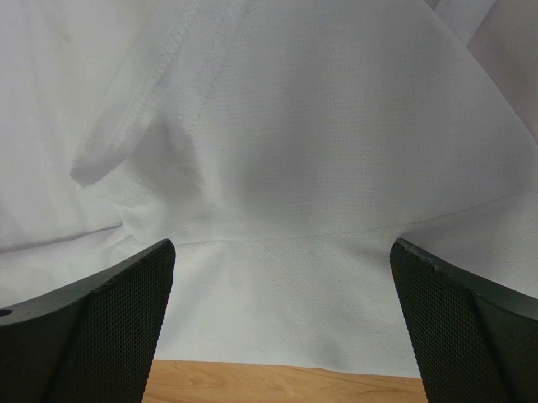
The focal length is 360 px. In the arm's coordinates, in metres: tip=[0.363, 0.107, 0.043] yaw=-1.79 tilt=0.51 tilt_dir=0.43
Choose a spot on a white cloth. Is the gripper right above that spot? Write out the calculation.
White cloth: at (306, 132)
Spot straight below the gripper: (301, 215)
Error right in the picture ≈ 0.003 m
Error up in the picture ≈ 0.041 m
Picture right, in the arm's axes = (cos(yaw), sin(yaw)) = (cos(-1.79), sin(-1.79)) = (-0.217, -0.976)
Picture up, in the arm's axes = (-sin(yaw), cos(yaw)) = (0.976, -0.217)
Move = error right × picture right + error up × picture up = 0.003 × (-0.217, -0.976) + 0.041 × (0.976, -0.217) = (0.039, -0.012) m
New position = tip + move = (0.363, 0.107) + (0.039, -0.012) = (0.402, 0.095) m
Length of the move = √(0.039² + (-0.012)²) = 0.041 m
Lined up (within 0.02 m)? 0.041 ≥ 0.02, so no
